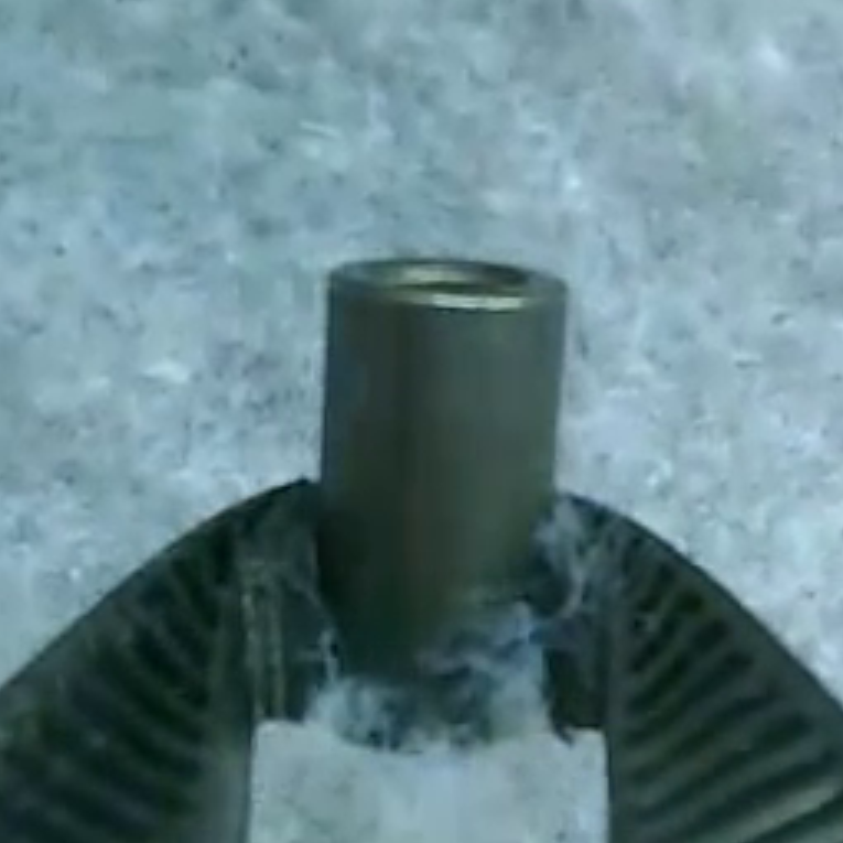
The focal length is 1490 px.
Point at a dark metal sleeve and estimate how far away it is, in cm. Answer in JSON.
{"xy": [444, 365], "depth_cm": 9.8}
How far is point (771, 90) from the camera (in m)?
0.153
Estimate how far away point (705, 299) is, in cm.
15.4
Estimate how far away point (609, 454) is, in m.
0.155
